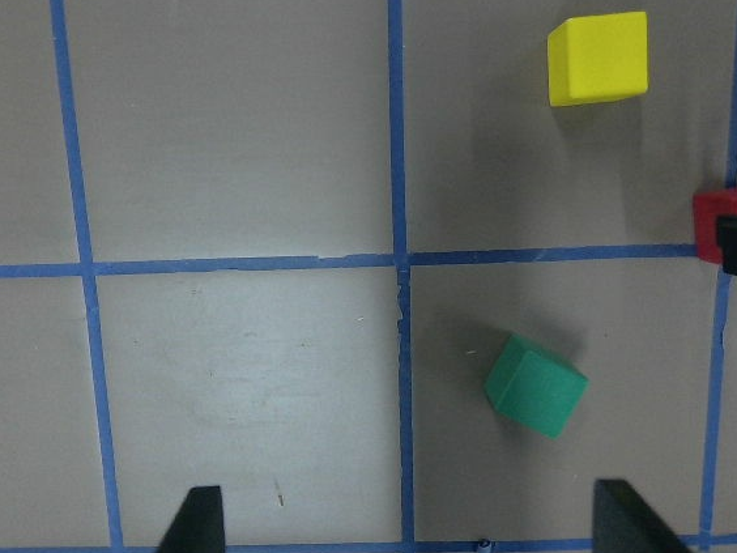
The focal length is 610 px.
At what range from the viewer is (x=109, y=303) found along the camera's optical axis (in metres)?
0.462

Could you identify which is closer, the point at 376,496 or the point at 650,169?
the point at 650,169

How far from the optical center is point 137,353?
18.46 inches

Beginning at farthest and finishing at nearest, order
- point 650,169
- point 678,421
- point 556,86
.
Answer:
point 678,421 > point 650,169 > point 556,86

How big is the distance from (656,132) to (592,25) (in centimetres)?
10.4

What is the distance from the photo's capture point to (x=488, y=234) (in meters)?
0.454

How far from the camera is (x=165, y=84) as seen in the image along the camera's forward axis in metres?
0.435

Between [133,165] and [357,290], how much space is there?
7.48 inches

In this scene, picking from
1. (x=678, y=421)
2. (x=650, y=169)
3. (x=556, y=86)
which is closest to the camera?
(x=556, y=86)

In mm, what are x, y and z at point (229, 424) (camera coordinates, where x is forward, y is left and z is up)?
(479, 111, -117)

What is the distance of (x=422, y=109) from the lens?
0.438m

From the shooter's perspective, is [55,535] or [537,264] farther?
[55,535]

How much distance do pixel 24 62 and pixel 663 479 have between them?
1.907 ft

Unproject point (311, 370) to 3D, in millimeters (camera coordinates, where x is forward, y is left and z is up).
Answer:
(472, 44, -73)

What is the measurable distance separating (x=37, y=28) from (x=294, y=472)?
0.384 metres

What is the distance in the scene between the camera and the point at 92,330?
46.6 centimetres

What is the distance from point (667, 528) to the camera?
0.121 metres

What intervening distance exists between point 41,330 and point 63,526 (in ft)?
0.548

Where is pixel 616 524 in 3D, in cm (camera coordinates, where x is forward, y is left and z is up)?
(13.2, -5.4, -5.4)

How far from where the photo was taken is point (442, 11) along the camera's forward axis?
427mm

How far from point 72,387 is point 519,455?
358 millimetres

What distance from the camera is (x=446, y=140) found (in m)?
0.442

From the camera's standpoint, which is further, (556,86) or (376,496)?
(376,496)
